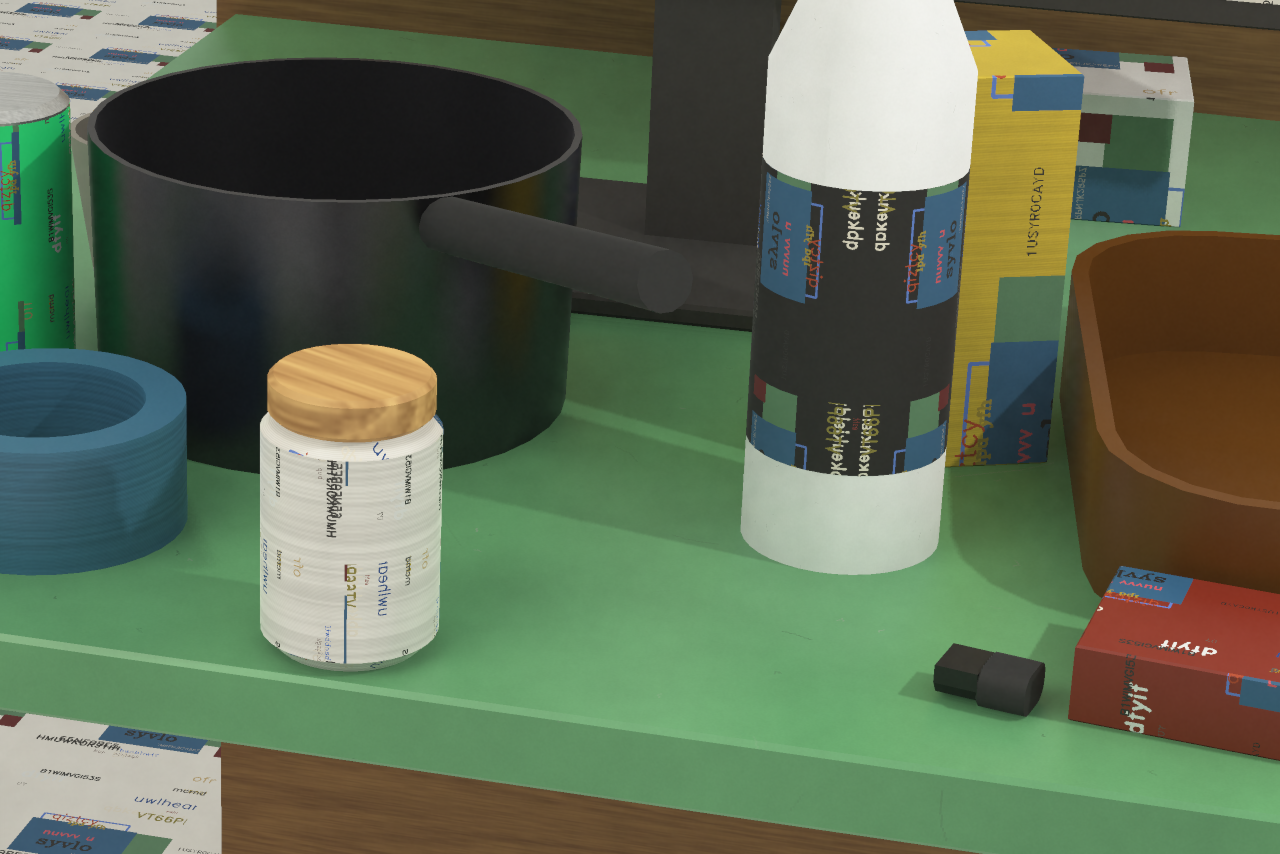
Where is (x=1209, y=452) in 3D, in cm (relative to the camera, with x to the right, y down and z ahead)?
(23.3, 1.0, 134.1)

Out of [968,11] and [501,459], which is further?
[968,11]

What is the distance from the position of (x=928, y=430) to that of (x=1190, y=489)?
0.103 metres

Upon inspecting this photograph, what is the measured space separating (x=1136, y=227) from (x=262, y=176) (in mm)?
452

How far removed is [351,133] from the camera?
4.697ft

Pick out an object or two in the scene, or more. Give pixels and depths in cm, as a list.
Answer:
- pot (351, 261): 124.9 cm
- jar (350, 507): 110.0 cm

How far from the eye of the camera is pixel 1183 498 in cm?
116.4

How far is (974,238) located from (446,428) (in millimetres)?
221

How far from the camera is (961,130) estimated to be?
1.174 metres

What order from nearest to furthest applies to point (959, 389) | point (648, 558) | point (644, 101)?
point (648, 558) → point (959, 389) → point (644, 101)

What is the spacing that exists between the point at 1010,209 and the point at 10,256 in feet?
1.319

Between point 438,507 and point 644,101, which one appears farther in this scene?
point 644,101

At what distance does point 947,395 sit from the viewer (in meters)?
1.220

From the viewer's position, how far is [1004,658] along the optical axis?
112.5 cm

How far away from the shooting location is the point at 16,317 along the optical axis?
1.334 metres

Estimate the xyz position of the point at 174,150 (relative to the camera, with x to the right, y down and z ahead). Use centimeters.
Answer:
(-19.9, -11.8, 139.8)

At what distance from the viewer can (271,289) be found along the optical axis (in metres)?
1.253

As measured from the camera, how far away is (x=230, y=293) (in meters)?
1.259
